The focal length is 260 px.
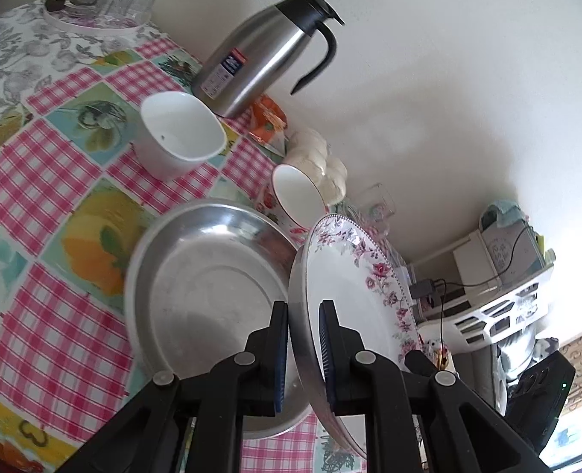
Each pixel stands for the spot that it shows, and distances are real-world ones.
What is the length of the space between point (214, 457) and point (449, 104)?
0.708m

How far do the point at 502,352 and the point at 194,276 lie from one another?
1.378 metres

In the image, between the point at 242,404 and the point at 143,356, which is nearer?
the point at 242,404

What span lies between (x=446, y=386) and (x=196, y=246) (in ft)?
0.791

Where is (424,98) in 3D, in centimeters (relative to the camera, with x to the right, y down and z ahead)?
(31.1, -32.8, 49.9)

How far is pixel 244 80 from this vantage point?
0.380 metres

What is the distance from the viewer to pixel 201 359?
0.204 metres

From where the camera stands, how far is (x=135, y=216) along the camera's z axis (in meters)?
0.244

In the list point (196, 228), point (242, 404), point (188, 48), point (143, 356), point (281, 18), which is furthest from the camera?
point (188, 48)

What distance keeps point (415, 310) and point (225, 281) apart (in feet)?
2.192

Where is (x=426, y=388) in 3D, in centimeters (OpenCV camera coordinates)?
(4.2, 4.8, 6.4)

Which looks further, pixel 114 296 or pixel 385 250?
pixel 385 250

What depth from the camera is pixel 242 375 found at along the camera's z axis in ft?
0.228

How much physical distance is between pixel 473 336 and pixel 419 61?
0.887 metres

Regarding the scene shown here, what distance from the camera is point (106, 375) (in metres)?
0.155

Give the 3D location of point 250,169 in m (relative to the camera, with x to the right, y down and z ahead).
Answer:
(-0.069, -0.113, 0.426)

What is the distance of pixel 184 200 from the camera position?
0.996 ft

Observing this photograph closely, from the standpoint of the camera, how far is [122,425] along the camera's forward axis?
45 mm

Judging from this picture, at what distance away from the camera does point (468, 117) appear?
501 millimetres

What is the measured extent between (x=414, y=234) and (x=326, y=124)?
46.8 cm

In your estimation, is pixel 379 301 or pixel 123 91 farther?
pixel 123 91

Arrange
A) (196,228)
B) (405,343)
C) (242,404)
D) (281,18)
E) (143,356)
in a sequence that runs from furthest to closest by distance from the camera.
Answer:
(281,18)
(196,228)
(405,343)
(143,356)
(242,404)

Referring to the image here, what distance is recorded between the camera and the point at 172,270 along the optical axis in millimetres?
222
